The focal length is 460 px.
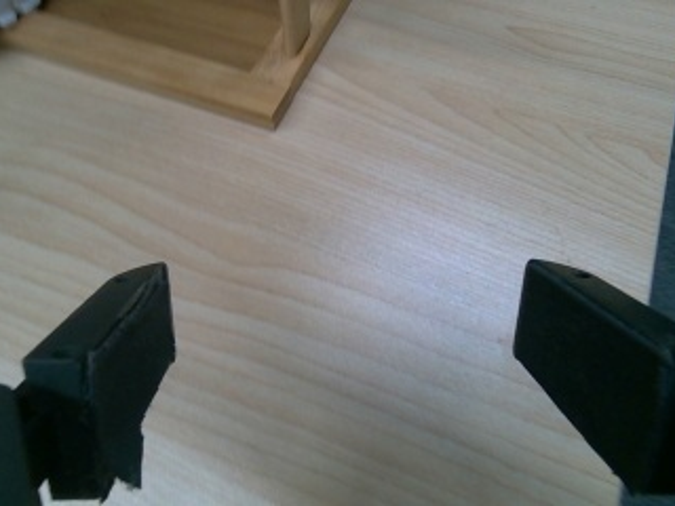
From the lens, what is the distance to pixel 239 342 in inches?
6.48

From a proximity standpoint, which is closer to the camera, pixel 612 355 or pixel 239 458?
pixel 612 355

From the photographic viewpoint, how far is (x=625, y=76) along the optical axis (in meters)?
0.220

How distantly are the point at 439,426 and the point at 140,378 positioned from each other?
4.22 inches

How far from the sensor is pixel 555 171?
0.198 meters

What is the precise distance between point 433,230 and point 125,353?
0.136 meters

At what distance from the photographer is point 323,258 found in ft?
0.588

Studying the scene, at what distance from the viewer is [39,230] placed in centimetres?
18.3

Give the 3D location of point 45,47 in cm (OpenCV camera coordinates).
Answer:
(-15.0, -10.6, 22.4)

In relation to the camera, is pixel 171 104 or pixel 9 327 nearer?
pixel 9 327

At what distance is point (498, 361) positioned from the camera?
0.538 feet

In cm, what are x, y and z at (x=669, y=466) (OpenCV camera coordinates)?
(4.9, 3.2, 7.1)

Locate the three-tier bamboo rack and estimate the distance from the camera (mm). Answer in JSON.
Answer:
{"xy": [218, 62], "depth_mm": 219}

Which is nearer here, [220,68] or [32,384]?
[32,384]

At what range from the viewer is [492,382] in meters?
0.161

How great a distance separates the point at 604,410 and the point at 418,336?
89 millimetres

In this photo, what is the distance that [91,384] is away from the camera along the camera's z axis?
62mm
